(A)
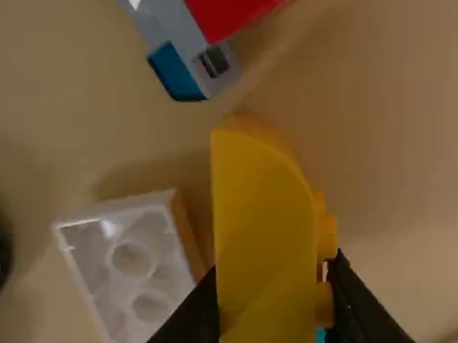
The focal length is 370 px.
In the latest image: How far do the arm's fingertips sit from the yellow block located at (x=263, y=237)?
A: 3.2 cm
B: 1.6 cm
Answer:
A
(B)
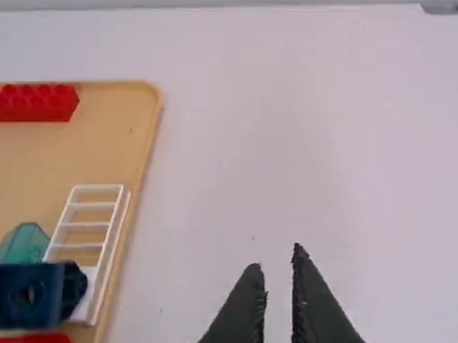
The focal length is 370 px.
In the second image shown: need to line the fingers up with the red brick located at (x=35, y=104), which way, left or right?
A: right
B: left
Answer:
B
